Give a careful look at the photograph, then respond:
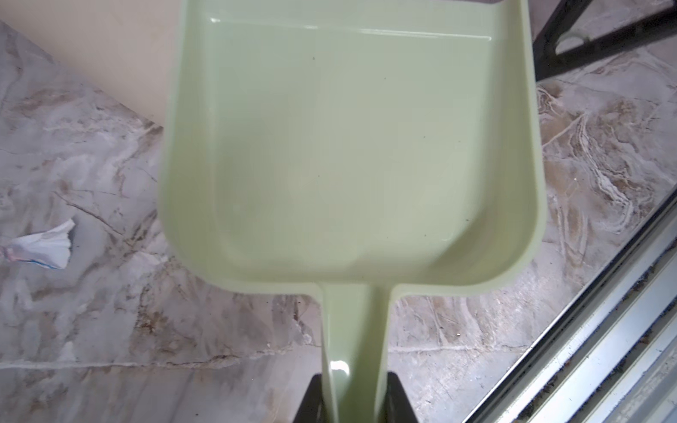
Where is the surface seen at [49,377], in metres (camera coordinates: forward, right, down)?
(0.272, -0.268, 0.144)

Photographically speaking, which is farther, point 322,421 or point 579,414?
point 579,414

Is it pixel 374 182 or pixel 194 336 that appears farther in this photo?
pixel 194 336

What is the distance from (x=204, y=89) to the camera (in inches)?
4.54

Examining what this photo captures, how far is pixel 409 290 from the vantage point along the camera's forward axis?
80 millimetres

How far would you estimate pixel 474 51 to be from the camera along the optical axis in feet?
0.393

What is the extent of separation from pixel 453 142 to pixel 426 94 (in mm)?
21

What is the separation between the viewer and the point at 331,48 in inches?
4.80

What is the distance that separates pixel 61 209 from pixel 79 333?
0.120 metres

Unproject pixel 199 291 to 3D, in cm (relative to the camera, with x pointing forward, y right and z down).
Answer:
(27.7, -13.0, 7.1)

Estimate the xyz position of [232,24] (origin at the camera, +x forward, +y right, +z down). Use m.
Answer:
(0.123, -0.042, -0.070)

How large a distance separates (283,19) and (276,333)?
8.91 inches

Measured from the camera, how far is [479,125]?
0.115 meters

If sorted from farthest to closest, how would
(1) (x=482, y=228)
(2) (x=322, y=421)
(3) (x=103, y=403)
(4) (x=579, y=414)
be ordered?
(3) (x=103, y=403) → (4) (x=579, y=414) → (1) (x=482, y=228) → (2) (x=322, y=421)

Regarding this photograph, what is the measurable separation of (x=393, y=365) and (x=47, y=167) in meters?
0.401

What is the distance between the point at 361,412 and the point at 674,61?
0.432 m

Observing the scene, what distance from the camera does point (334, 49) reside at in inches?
4.79

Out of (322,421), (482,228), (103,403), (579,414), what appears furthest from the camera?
(103,403)

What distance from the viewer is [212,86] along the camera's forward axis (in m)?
0.118

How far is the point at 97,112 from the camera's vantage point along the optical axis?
0.331m

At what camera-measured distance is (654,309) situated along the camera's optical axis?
9.23 inches

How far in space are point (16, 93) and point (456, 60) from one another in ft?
1.539

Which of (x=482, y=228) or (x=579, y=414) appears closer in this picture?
(x=482, y=228)
